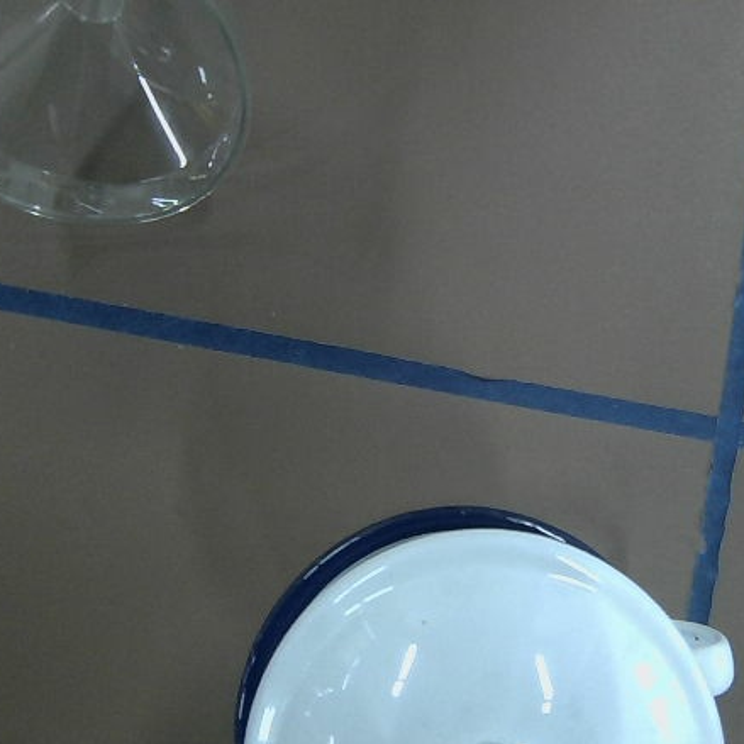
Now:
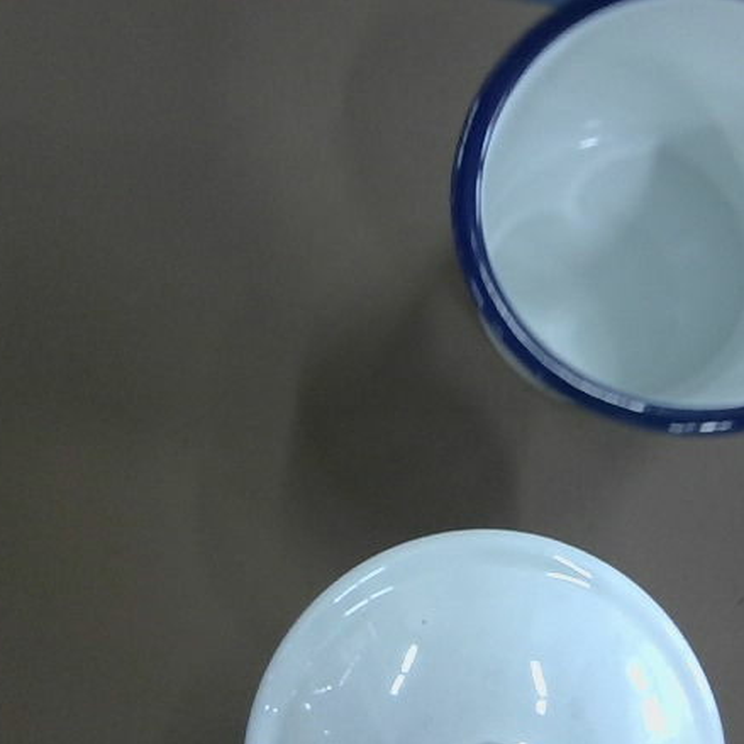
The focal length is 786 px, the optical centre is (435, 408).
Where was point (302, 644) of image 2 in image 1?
moved
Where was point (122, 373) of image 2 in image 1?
out of view
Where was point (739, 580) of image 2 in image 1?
out of view
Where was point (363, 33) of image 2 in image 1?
[202, 439]
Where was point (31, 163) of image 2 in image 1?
out of view
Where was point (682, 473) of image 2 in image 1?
out of view
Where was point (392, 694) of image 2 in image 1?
moved
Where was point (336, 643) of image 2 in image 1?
moved
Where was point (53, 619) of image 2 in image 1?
out of view
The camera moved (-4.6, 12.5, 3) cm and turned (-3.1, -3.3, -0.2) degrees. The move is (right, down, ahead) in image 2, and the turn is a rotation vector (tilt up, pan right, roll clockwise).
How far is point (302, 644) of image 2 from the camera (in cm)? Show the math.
In image 1: it moved, so can't triangulate
Depth ~ 16.9 cm
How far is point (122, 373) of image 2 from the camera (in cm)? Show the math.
In image 1: out of view, so can't triangulate
Depth ~ 27.2 cm
